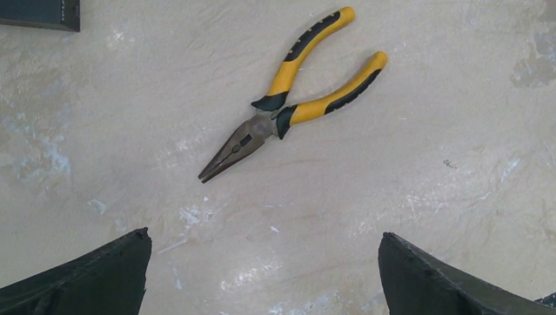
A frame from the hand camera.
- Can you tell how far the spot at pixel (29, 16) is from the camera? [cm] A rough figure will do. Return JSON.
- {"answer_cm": 25}
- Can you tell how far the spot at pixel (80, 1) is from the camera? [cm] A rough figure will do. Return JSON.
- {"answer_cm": 27}
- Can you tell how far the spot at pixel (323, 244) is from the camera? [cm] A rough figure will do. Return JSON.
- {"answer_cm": 30}
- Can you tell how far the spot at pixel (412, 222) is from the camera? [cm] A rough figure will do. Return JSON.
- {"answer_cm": 30}
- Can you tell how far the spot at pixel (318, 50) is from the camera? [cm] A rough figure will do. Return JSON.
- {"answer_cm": 28}
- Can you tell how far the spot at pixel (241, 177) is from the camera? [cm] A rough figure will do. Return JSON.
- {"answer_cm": 29}
